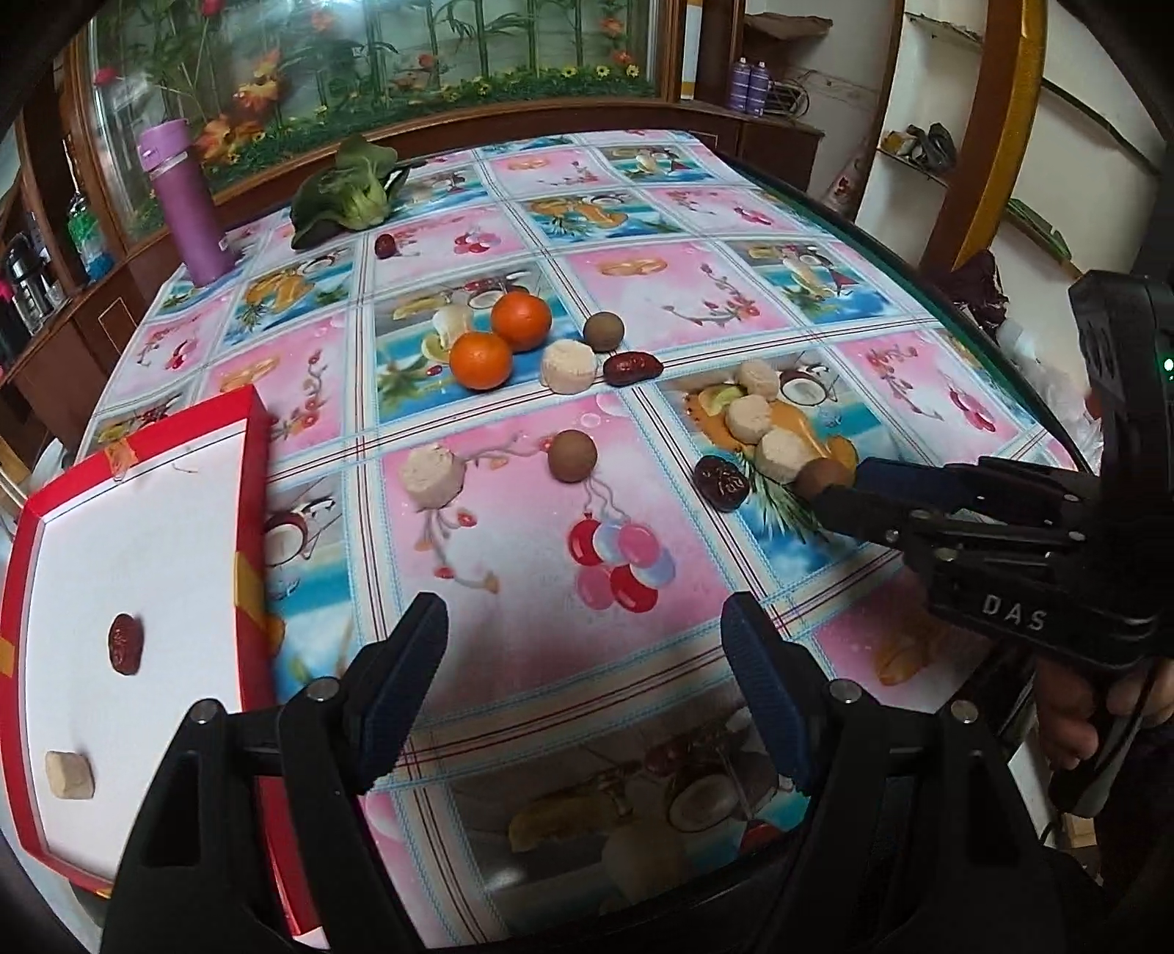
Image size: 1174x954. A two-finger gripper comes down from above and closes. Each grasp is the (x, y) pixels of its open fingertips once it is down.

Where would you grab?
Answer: [[442, 370], [528, 377]]

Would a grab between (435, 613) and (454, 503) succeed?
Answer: No

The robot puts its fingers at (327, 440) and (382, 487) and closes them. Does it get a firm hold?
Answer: No

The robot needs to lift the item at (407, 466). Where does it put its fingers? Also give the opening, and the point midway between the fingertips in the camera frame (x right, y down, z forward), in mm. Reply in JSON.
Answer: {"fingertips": [[387, 506], [484, 461]], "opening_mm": 48, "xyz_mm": [-64, 0, 190]}

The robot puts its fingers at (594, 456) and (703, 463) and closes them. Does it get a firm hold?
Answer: No

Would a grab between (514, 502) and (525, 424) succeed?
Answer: No

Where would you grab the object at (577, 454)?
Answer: [[521, 459], [627, 471]]

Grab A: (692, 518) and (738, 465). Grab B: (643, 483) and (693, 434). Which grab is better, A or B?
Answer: A

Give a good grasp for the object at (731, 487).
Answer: [[677, 450], [762, 531]]

